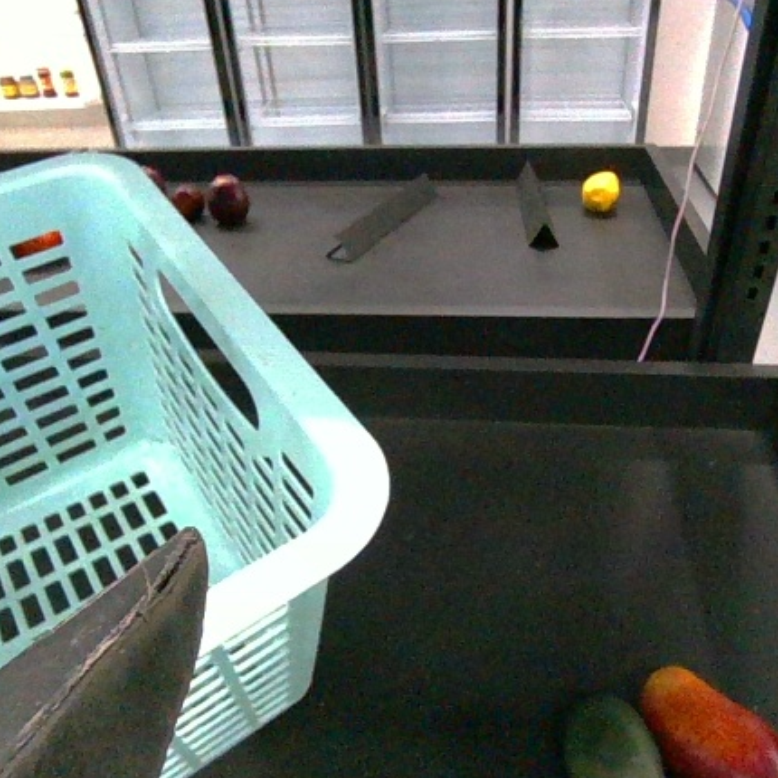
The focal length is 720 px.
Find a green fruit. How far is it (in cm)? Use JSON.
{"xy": [616, 759], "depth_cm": 43.4}
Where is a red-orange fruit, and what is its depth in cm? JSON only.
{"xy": [724, 744], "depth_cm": 43.5}
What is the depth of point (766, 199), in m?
0.677
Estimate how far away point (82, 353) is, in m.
0.416
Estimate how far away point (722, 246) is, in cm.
74.2
